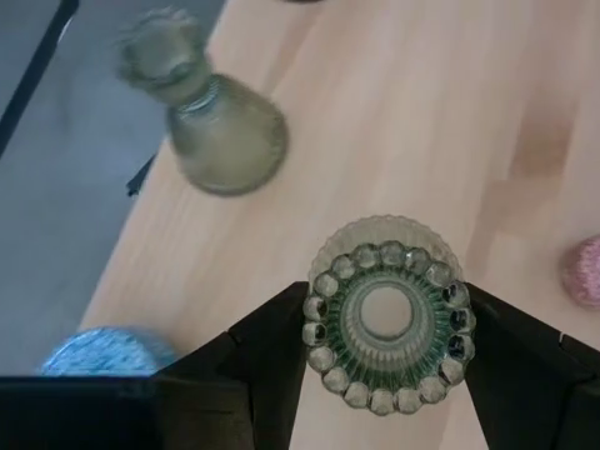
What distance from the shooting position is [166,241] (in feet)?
0.807

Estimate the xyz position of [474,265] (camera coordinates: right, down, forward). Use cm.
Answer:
(15.7, 3.6, 34.8)

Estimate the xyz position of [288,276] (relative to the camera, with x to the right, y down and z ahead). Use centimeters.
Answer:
(-0.6, 2.9, 22.8)

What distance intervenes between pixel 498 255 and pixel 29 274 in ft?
4.787

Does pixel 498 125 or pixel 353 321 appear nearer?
pixel 353 321

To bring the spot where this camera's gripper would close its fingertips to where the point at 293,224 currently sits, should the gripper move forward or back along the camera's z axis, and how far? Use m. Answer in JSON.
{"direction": "forward", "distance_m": 0.128}

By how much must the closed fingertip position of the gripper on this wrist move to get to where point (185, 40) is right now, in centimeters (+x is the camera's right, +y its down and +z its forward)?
(-6.8, -9.5, 6.2)

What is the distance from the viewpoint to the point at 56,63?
1.566 metres

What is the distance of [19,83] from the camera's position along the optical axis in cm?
157.2

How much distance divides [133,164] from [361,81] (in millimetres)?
1304

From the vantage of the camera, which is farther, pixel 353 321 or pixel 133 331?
pixel 133 331

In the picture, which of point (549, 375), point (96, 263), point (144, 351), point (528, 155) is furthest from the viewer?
point (96, 263)

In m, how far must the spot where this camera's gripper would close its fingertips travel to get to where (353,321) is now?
0.019

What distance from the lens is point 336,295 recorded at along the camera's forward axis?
3.63 inches

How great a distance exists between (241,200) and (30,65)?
1734 mm

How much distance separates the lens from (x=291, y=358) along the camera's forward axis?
8.3 centimetres

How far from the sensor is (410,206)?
0.739ft

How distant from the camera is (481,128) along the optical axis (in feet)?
0.753

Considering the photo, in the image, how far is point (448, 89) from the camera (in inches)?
9.41

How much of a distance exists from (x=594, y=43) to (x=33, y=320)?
60.73 inches

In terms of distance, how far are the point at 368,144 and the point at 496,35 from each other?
0.109 m

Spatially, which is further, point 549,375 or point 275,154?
point 275,154

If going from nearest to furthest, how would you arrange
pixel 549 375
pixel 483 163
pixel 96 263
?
pixel 549 375 < pixel 483 163 < pixel 96 263

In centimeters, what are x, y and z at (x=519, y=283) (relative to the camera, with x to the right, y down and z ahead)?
(19.4, 5.1, 33.8)

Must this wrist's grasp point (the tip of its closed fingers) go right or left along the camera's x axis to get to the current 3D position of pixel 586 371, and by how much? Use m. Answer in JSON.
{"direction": "right", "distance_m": 0.022}

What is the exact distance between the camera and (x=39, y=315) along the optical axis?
1.330 m

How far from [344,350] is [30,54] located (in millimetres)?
1923
